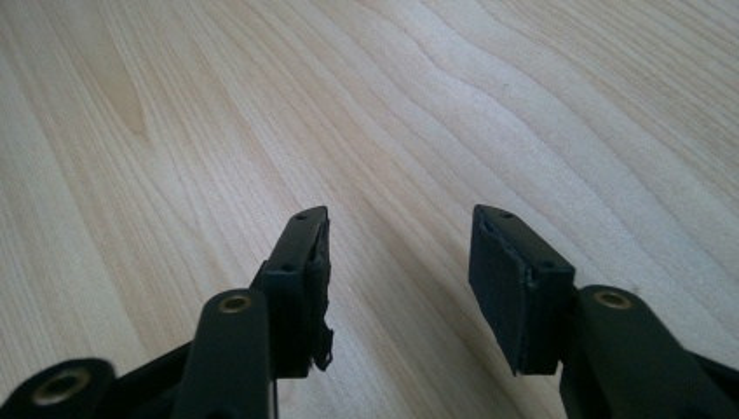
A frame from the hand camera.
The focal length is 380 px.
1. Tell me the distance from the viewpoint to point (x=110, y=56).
Looks like 0.167 m.
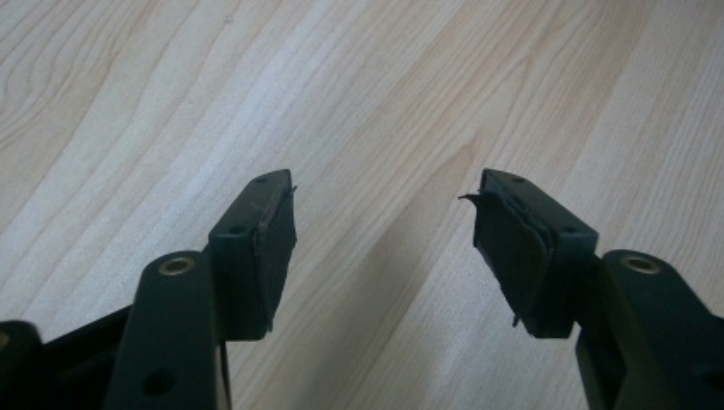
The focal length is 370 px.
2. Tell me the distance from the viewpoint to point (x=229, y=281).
Looks like 0.075 m.
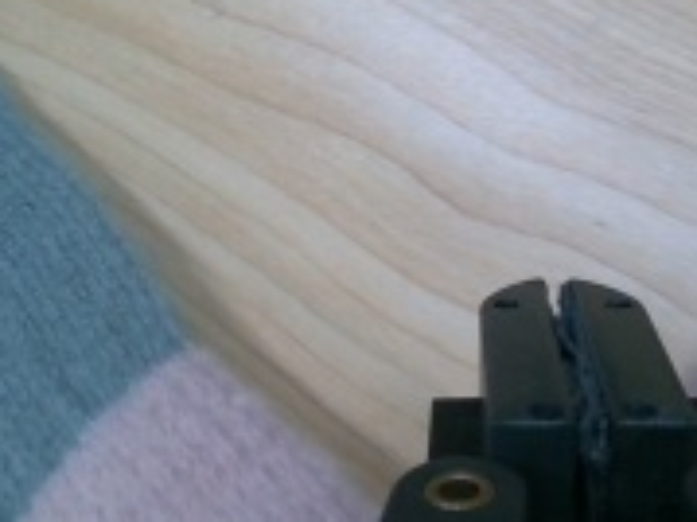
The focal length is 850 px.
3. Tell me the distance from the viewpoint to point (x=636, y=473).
Looks like 0.072 m.
